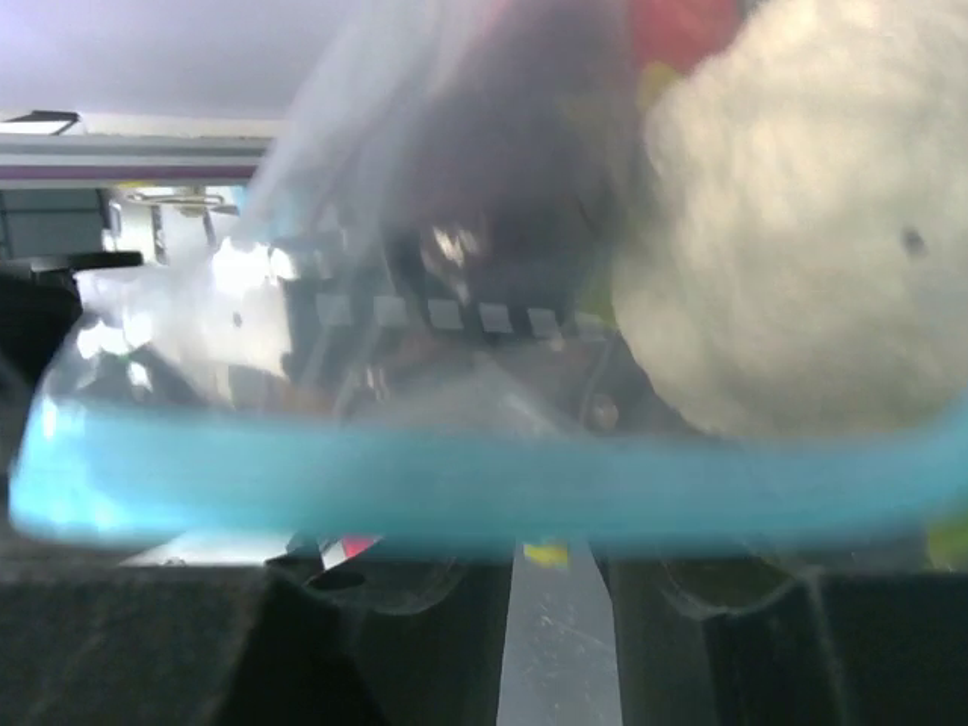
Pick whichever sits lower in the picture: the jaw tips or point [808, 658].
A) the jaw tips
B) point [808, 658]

B

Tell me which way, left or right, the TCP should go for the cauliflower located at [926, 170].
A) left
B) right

B

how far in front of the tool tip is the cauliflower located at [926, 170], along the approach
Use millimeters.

18 mm

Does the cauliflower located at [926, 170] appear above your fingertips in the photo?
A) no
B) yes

B

